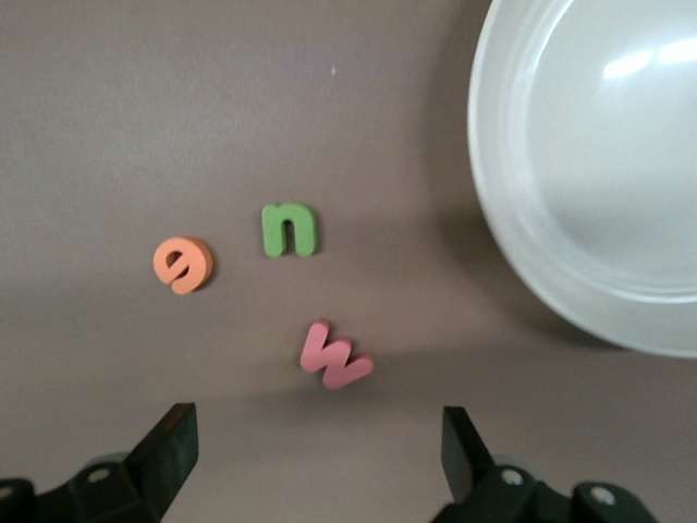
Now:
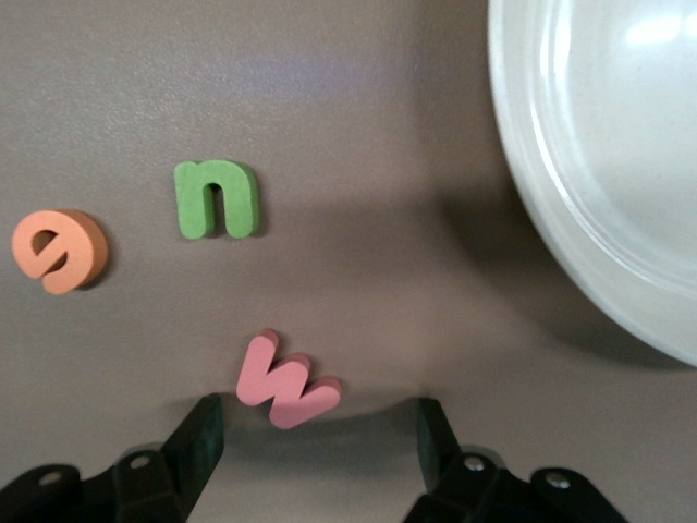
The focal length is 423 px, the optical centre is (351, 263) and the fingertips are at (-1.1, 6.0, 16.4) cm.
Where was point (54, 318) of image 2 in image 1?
[176, 311]
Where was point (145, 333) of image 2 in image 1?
[236, 321]
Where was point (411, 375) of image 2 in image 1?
[421, 352]
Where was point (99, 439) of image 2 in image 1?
[202, 396]
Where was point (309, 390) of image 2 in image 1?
[351, 362]
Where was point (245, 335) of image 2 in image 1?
[306, 322]
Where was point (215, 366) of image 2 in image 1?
[284, 344]
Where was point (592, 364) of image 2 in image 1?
[554, 345]
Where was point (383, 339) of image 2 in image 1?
[402, 325]
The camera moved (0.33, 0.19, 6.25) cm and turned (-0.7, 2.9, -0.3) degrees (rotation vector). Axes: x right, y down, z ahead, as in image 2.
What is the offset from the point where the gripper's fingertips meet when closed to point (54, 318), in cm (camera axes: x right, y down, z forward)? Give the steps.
Same point in image 1: (176, 311)
Lens distortion: small
Without the rotation = (176, 311) rotated by (0.7, -2.9, 0.3) degrees = (150, 306)
Disparity in x = 150 - 54 = 96 px
Pixels from centre = 150 - 351 = -201 px
Depth = (focal length · move right - pixels from centre · move ahead) / disparity = (423 · 0.33 - (-201) · 6.25) / 96 = (139.59 - (-1256.25)) / 96 = 1395.84 / 96 = 14.5 cm
Right of the camera = (x - centre x) · depth / focal length = (54 - 351) · 14.5 / 423 = -10.2 cm
Down from the camera = (y - centre y) · depth / focal length = (318 - 263) · 14.5 / 423 = 1.9 cm
From the fingertips = (right, down, depth) - fingertips = (-10.2, 1.9, 14.5) - (-1.1, 6.0, 16.4) = (-9.1, -4.1, -1.9) cm
If I closed now, would that point be between the fingertips? no
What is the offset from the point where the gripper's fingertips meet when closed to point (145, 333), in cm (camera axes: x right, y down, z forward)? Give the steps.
Same point in image 1: (236, 321)
Lens distortion: small
Without the rotation = (236, 321) rotated by (0.7, -2.9, 0.3) degrees = (213, 316)
Disparity in x = 213 - 145 = 68 px
Pixels from centre = 213 - 351 = -138 px
Depth = (focal length · move right - pixels from centre · move ahead) / disparity = (423 · 0.33 - (-138) · 6.25) / 68 = (139.59 - (-862.5)) / 68 = 1002.09 / 68 = 14.7 cm
Right of the camera = (x - centre x) · depth / focal length = (145 - 351) · 14.7 / 423 = -7.2 cm
Down from the camera = (y - centre y) · depth / focal length = (333 - 263) · 14.7 / 423 = 2.4 cm
From the fingertips = (right, down, depth) - fingertips = (-7.2, 2.4, 14.7) - (-1.1, 6.0, 16.4) = (-6.1, -3.6, -1.7) cm
If I closed now, would that point be between the fingertips? no
